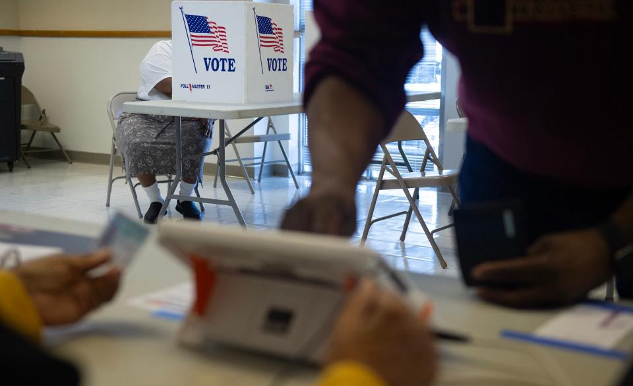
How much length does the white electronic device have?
Roughly 1.0 ft.

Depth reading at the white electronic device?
The white electronic device sits about 4.1 ft away.

